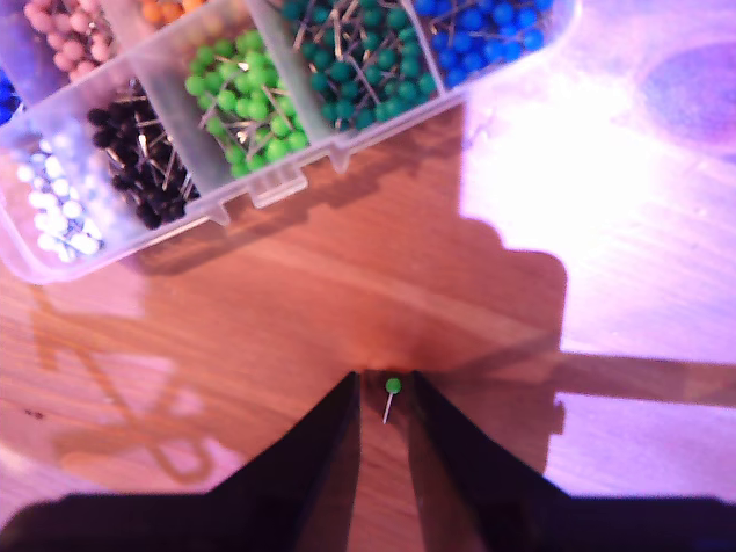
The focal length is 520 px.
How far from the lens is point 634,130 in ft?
0.345

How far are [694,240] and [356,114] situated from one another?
7.5 cm

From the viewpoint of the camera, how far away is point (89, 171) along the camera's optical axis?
11.5cm

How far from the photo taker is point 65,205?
11.9 centimetres

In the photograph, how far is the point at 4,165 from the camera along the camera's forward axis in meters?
0.119

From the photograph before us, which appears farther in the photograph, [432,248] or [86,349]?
[86,349]

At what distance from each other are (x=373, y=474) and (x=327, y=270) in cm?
5.9

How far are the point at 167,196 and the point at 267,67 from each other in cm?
3.5

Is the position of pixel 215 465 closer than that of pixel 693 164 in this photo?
No

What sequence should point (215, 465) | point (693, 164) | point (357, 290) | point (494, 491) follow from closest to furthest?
point (494, 491), point (693, 164), point (357, 290), point (215, 465)

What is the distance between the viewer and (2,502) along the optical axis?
17.0 centimetres

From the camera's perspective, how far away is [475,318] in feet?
0.405

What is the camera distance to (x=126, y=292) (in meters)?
0.138

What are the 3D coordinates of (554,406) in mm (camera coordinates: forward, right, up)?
(127, 45, -32)

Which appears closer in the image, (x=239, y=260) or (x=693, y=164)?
(x=693, y=164)

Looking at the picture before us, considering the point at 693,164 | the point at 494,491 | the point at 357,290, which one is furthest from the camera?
the point at 357,290

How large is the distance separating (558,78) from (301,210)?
0.061 meters

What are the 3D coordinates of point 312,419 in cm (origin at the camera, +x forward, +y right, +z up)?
(10.3, -1.1, -2.8)

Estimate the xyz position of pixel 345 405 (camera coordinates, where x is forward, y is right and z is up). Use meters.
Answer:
(0.110, -0.005, -0.027)

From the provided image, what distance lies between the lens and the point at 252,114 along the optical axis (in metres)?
0.104

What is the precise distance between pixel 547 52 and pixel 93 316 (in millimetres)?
127

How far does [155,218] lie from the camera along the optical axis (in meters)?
0.117

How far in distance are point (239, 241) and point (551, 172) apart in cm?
7.3
